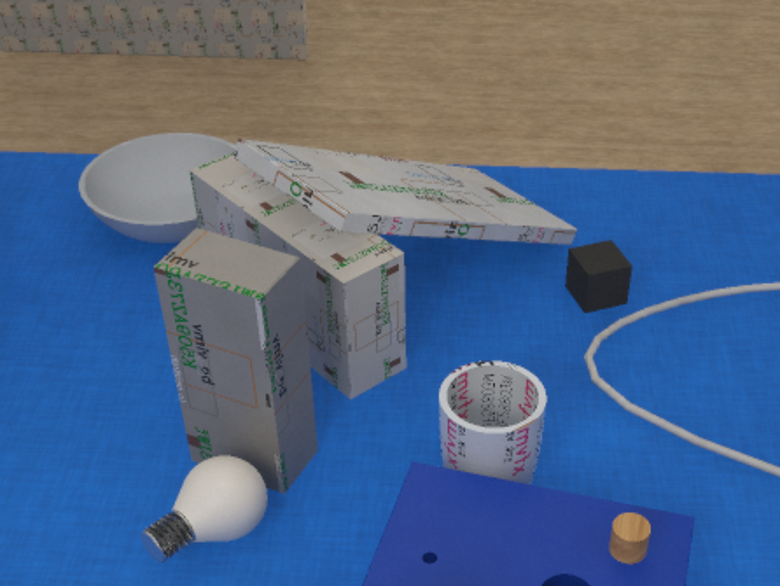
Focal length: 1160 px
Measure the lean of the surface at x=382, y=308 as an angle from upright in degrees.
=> 0 degrees
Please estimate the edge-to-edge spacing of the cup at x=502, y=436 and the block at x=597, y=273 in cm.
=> 11.7 cm
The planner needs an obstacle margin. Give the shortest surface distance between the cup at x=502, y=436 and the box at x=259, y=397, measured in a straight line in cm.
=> 6.1 cm
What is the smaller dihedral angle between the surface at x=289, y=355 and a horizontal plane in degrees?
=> 90 degrees
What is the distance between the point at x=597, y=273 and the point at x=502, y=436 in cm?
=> 16.6 cm
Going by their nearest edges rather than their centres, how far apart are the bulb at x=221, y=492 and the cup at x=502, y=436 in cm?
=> 8.1 cm
